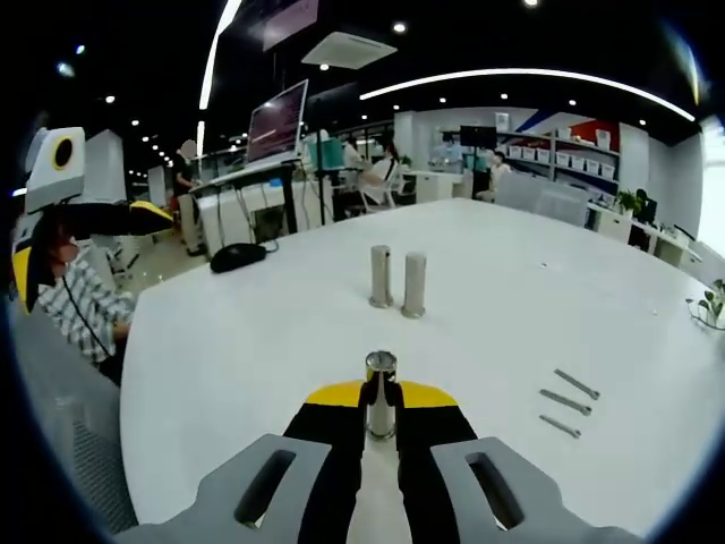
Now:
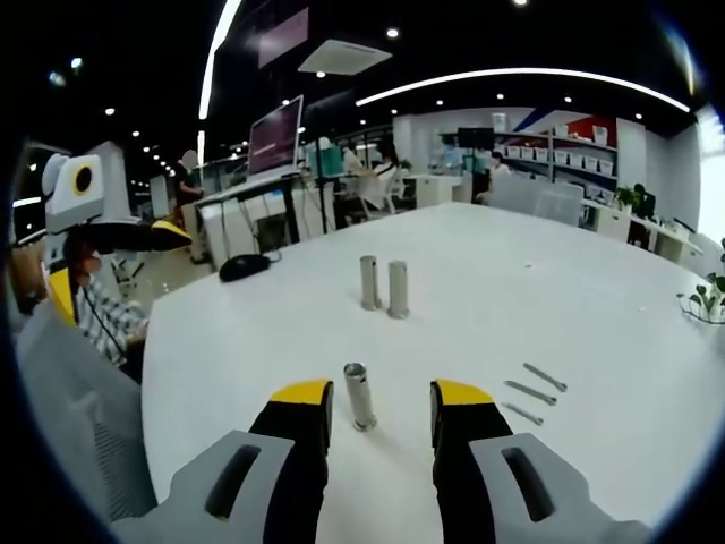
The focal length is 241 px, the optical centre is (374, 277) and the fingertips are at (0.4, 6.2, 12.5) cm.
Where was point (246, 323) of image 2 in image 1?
[238, 318]
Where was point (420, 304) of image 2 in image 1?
[434, 302]
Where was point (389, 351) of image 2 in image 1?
[406, 351]
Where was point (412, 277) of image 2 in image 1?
[428, 272]
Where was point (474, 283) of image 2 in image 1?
[490, 281]
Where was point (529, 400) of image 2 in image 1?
[564, 410]
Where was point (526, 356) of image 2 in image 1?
[555, 361]
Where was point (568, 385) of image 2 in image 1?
[600, 394]
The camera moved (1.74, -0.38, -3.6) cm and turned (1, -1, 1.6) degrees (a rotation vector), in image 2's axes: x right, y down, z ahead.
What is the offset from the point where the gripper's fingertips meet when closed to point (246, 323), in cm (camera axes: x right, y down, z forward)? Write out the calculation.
In image 1: (238, 318)
Lens distortion: too large to triangulate
Depth ≈ 27.7 cm
Right of the camera ≈ -16.6 cm
Down from the camera ≈ 6.0 cm
From the fingertips = (right, down, depth) - fingertips = (-16.6, 6.0, 27.7) - (0.4, 6.2, 12.5) = (-17.0, -0.2, 15.2) cm
If I closed now, would that point be between the fingertips? no
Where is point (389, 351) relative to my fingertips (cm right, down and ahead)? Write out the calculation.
In image 1: (406, 351)
Lens distortion: small
Without the rotation = (406, 351) rotated by (-1, 1, -1.6) degrees = (413, 355)
Disparity in x = 413 - 389 = 24 px
Pixels from centre = 413 - 374 = 39 px
Depth = (focal length × move right - pixels from centre × move ahead) / disparity = (241 × 1.74 - 39 × (-3.6)) / 24 = (419.34 - (-140.4)) / 24 = 559.74 / 24 = 23.3 cm
Right of the camera ≈ 1.5 cm
Down from the camera ≈ 7.5 cm
From the fingertips = (right, down, depth) - fingertips = (1.5, 7.5, 23.3) - (0.4, 6.2, 12.5) = (1.1, 1.3, 10.8) cm
If I closed now, would that point be between the fingertips? no
